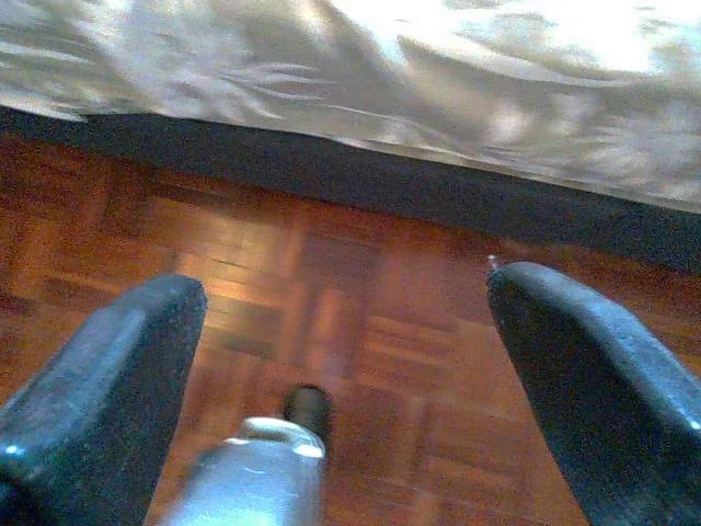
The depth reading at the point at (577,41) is 0.34m.
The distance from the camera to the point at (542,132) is 0.43m.
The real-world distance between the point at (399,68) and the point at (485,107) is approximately 0.09m.
